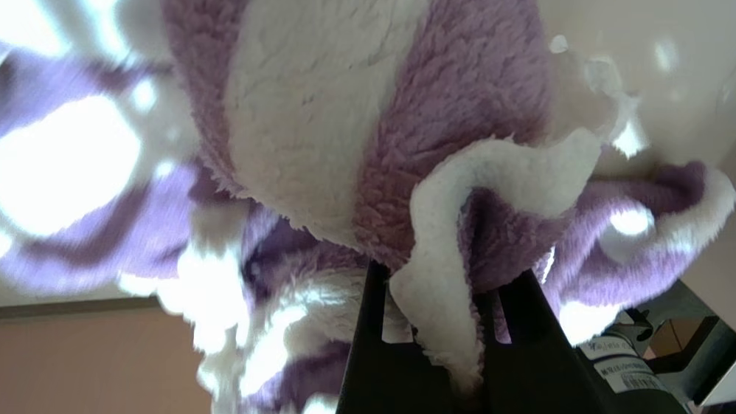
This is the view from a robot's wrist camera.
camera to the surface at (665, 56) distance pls It's 15.1 cm away.
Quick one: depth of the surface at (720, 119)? It's 16.6 cm away.
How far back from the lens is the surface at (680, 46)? 15.0 cm from the camera.
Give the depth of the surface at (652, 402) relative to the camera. 22.6 cm from the camera.
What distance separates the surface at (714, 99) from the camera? The camera is 16.3 cm from the surface at (714, 99).
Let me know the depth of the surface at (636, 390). It's 23.3 cm away.
